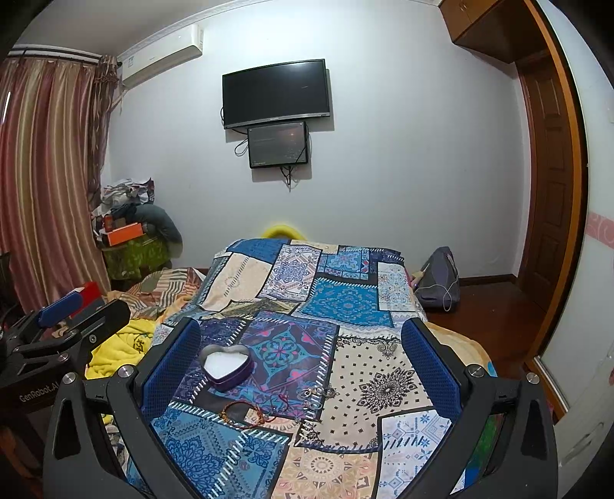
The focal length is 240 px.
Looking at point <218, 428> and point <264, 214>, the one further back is point <264, 214>.
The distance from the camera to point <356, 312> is 0.668 meters.
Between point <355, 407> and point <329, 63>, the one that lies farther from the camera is point <329, 63>.
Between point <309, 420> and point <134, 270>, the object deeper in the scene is point <134, 270>.
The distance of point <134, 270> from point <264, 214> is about 1.068 meters.
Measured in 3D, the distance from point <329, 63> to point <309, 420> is 1.838 meters.
